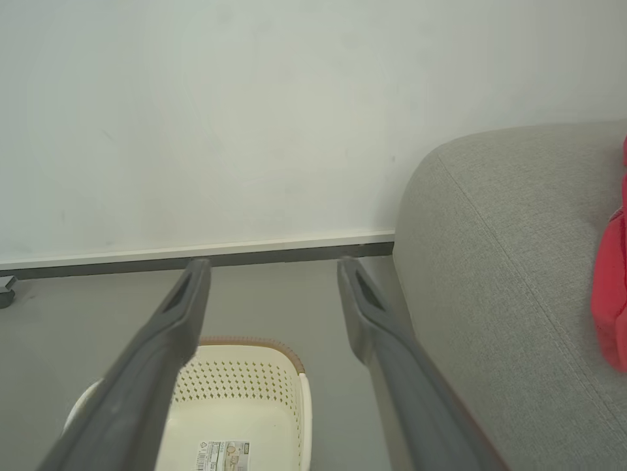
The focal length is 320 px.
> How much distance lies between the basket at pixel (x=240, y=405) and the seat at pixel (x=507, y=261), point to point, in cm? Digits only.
45.2
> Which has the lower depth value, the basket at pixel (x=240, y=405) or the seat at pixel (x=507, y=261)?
seat
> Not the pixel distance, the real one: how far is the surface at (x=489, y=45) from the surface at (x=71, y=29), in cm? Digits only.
68.7
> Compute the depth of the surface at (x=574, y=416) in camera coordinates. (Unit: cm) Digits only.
21.0
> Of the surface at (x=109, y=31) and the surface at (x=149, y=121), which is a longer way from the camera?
surface at (x=149, y=121)
